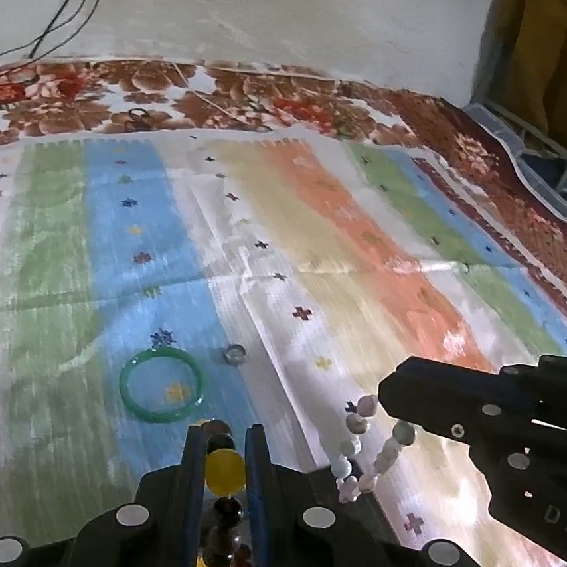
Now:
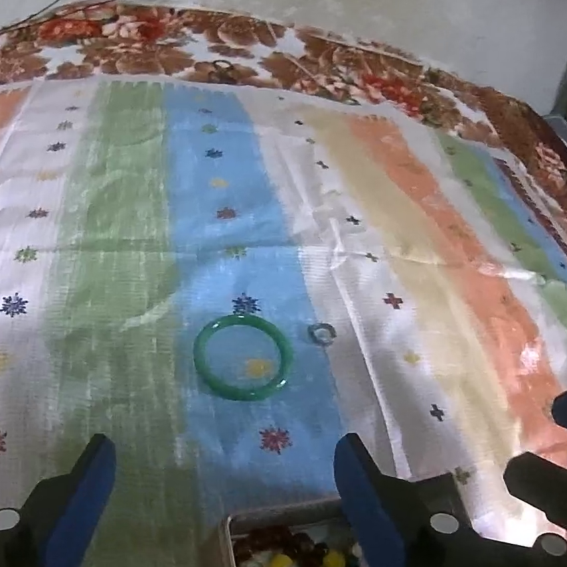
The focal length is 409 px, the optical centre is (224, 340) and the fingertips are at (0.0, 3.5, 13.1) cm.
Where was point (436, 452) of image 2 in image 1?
[353, 445]
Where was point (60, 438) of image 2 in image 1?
[12, 473]
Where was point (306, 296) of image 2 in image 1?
[218, 322]
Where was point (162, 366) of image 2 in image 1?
[93, 402]
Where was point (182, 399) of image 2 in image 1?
[113, 428]
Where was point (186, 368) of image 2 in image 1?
[114, 401]
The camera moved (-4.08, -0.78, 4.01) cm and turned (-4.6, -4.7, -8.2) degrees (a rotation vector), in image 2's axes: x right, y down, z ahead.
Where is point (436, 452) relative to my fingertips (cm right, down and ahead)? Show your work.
Same point in image 1: (353, 445)
Lens distortion: too large to triangulate
Depth by eye ≈ 27.9 cm
Right of the camera ≈ 16.5 cm
Down from the camera ≈ 8.7 cm
Offset = (right, down, depth) − fingertips = (16.5, 8.7, 27.9) − (0.0, 3.5, 13.1) = (16.5, 5.2, 14.8) cm
Between the fingers? no
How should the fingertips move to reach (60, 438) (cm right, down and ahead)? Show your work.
Same point in image 1: (12, 473)
Lens distortion: too large to triangulate
Depth by eye ≈ 23.8 cm
Right of the camera ≈ -10.3 cm
Down from the camera ≈ 6.2 cm
Offset = (right, down, depth) − fingertips = (-10.3, 6.2, 23.8) − (0.0, 3.5, 13.1) = (-10.3, 2.7, 10.7) cm
Between the fingers? no
